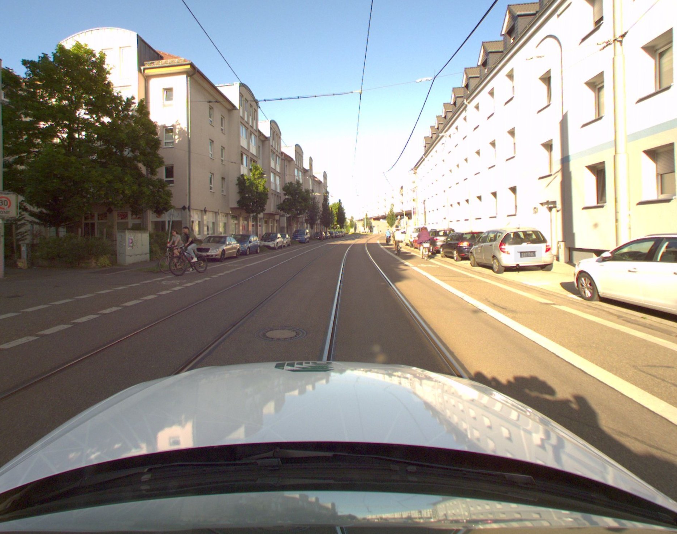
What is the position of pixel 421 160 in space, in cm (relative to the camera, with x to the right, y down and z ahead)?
(1085, -1423, 4722)

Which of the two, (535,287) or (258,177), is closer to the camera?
(535,287)

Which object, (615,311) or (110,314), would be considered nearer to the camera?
(110,314)

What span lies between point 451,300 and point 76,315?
7.53 m

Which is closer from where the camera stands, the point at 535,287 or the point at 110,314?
the point at 110,314

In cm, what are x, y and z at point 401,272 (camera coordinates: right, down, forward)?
(217, 14, 1310)

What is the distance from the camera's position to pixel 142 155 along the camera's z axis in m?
16.1

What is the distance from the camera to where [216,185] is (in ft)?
90.2

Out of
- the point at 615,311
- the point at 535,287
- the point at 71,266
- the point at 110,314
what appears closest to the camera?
the point at 110,314

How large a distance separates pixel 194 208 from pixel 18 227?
10.2m

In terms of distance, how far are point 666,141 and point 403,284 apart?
8.20 m

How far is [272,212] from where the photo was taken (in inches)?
1663

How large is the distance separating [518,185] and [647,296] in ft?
45.2

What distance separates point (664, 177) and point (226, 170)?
27.4 meters

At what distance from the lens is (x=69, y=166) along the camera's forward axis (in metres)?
14.6

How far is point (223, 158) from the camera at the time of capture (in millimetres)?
29347

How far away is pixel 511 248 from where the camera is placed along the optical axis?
12.7 meters

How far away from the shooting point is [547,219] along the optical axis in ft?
56.5

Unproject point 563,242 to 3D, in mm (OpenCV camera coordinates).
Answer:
(9053, -1073, 15474)

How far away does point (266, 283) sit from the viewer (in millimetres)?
10340

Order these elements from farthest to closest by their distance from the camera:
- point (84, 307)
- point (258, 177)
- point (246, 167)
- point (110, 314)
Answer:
point (246, 167)
point (258, 177)
point (84, 307)
point (110, 314)

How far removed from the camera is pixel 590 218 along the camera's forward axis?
13.8m

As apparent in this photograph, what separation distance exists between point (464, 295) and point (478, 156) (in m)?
19.3
